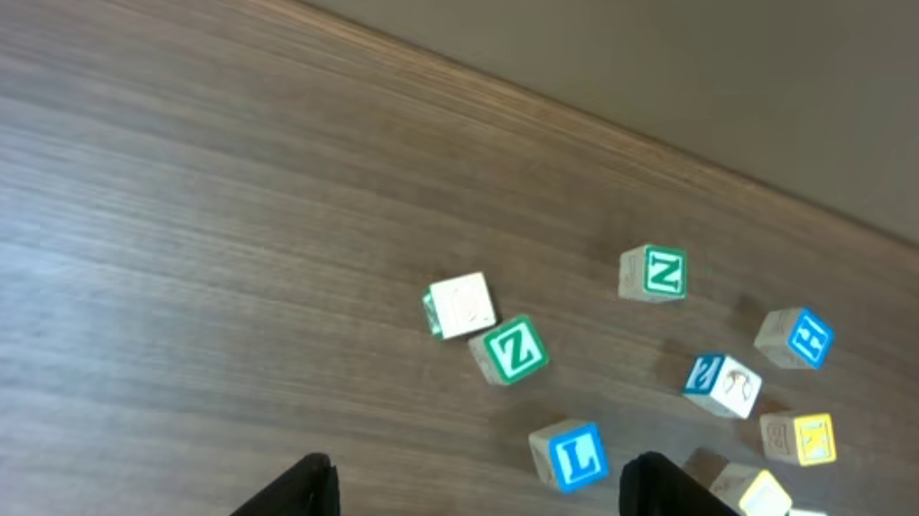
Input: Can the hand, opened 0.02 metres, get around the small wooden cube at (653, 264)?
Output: No
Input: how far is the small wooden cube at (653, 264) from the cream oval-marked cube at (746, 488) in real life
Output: 0.147 metres
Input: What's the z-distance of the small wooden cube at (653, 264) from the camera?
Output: 0.347 metres
